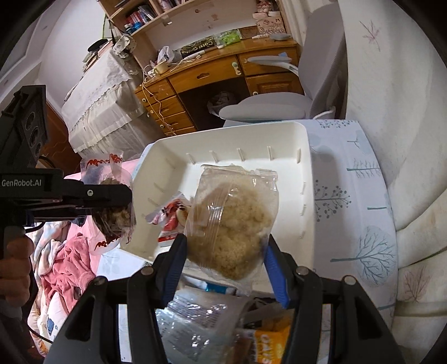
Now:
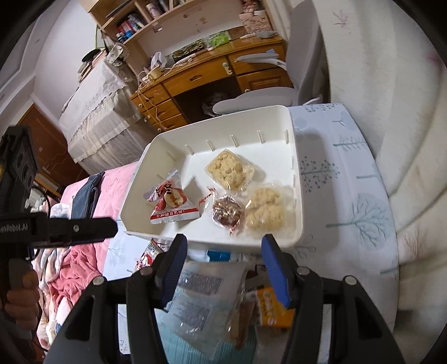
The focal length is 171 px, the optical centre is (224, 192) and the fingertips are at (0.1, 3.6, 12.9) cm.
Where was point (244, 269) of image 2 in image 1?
[242, 302]
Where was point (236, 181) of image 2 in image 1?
[240, 202]
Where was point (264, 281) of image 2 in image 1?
[263, 316]
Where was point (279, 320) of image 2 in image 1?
[274, 361]
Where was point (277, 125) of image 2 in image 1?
[290, 143]
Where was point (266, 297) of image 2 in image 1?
[264, 339]
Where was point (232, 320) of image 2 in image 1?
[227, 354]
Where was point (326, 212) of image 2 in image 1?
[333, 246]
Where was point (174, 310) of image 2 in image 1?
[169, 337]
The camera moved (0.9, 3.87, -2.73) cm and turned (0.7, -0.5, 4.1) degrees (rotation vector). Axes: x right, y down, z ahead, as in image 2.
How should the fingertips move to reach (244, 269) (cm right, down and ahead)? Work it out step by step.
Match in image 1: (242, 302)
Lens distortion: too large to triangulate
Depth ≈ 19.2 cm
Right of the camera ≈ 2.4 cm
Down from the camera ≈ 9.3 cm
From the fingertips = (right, down, depth) - fingertips = (2.4, 9.3, 19.2) - (0.1, 3.6, 12.9) = (2.3, 5.7, 6.3) cm
Between the fingers? no
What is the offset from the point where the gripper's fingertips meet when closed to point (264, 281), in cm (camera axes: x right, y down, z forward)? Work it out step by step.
Match in image 1: (263, 316)
Lens distortion: too large to triangulate
Depth ≈ 19.3 cm
Right of the camera ≈ 5.1 cm
Down from the camera ≈ 11.4 cm
From the fingertips = (right, down, depth) - fingertips = (5.1, 11.4, 19.3) - (0.1, 3.6, 12.9) = (5.0, 7.8, 6.4) cm
Between the fingers? no
